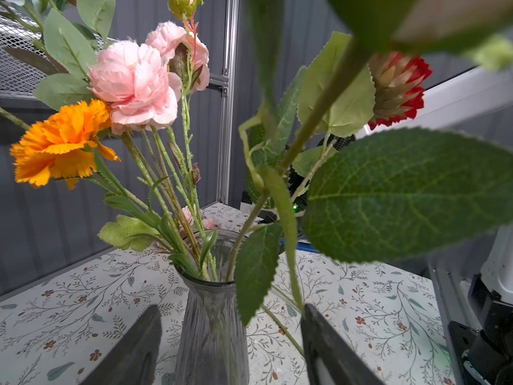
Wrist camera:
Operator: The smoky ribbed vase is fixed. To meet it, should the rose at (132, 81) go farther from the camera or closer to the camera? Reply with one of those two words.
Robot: farther
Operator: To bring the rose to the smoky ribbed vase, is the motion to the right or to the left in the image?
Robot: right
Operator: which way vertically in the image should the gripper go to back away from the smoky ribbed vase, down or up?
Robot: up
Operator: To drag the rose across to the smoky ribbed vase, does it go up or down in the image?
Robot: down
